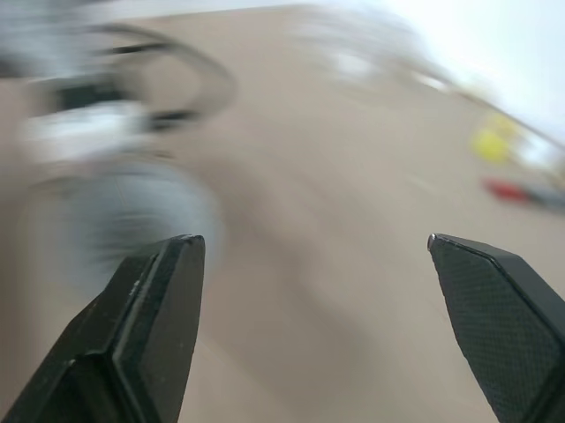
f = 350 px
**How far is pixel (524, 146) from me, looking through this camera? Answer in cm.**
45.5 cm.

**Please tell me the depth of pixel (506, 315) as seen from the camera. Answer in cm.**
6.8 cm.

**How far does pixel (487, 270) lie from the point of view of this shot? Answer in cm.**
7.4 cm.

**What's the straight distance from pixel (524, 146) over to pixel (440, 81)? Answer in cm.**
19.1 cm.

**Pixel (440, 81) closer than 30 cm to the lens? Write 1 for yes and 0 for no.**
0

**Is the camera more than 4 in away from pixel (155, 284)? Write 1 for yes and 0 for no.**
0

